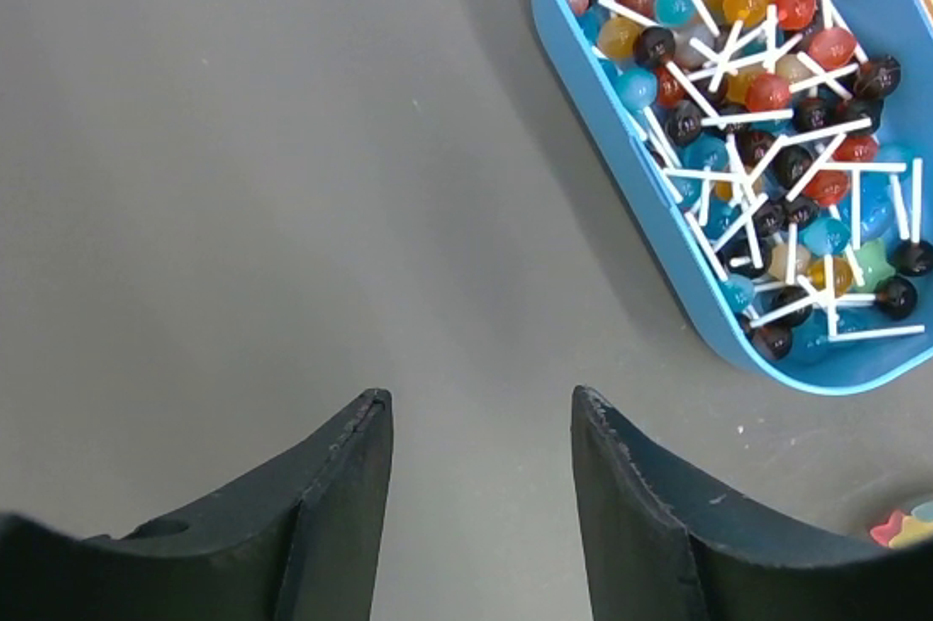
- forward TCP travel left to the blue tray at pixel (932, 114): 0.112m.
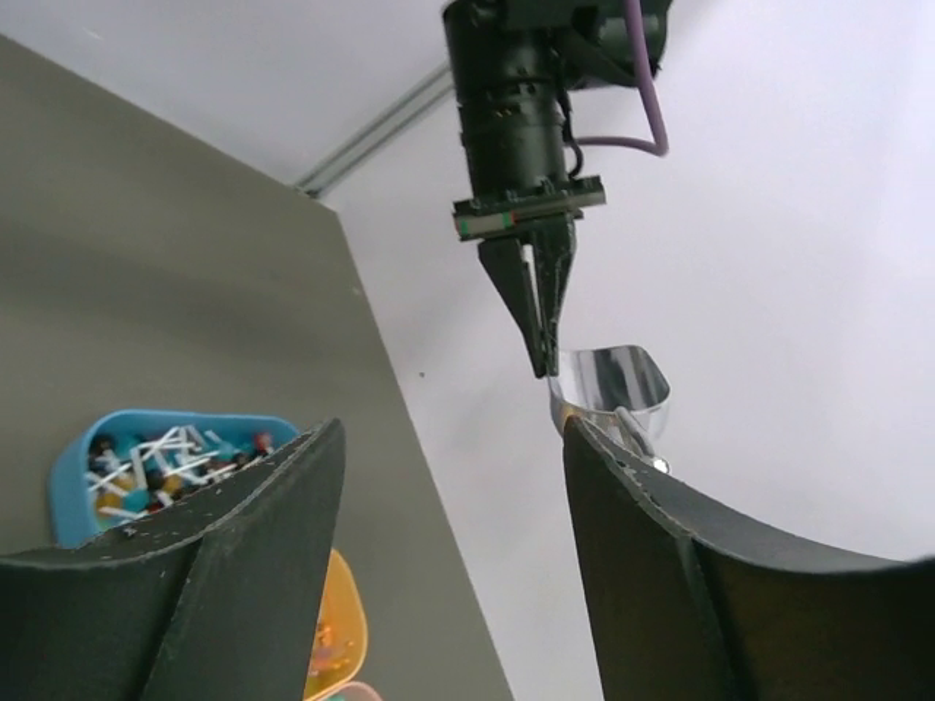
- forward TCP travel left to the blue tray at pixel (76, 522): 0.052m.
